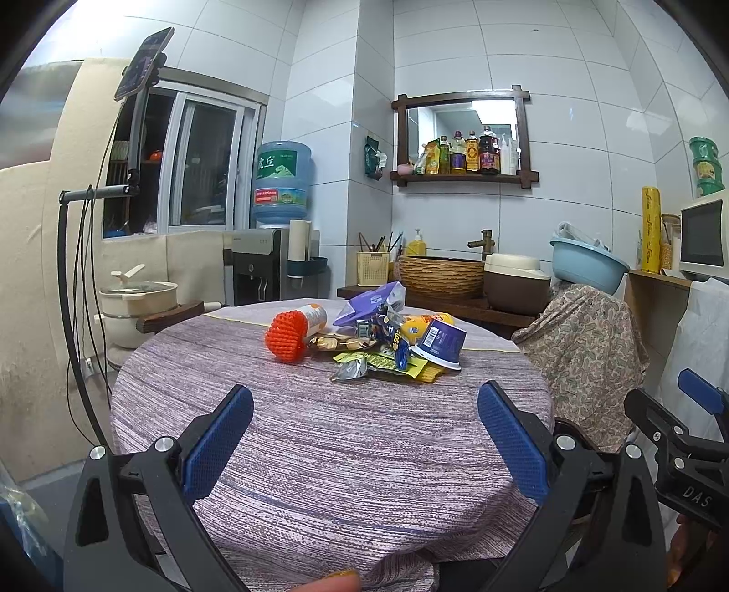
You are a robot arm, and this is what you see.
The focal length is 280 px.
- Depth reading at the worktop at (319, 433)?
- 27.2 centimetres.
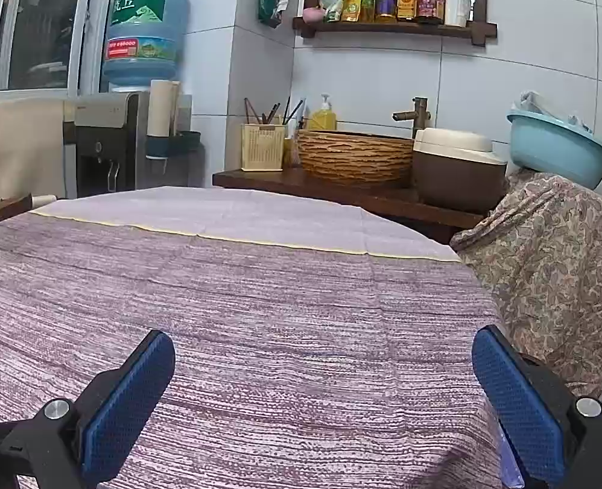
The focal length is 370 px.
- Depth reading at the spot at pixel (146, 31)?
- 94.3 centimetres.
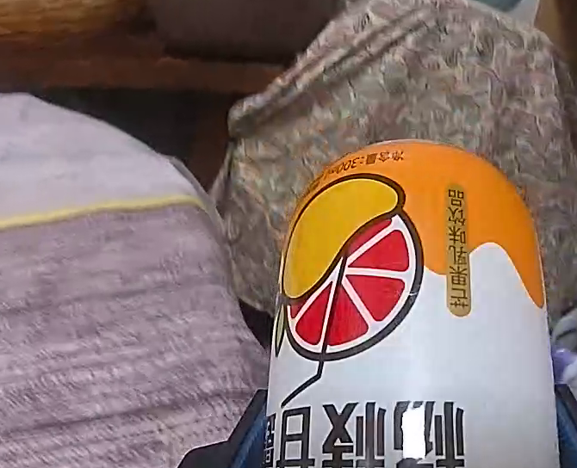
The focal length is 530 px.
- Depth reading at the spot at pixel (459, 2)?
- 59.8 centimetres.
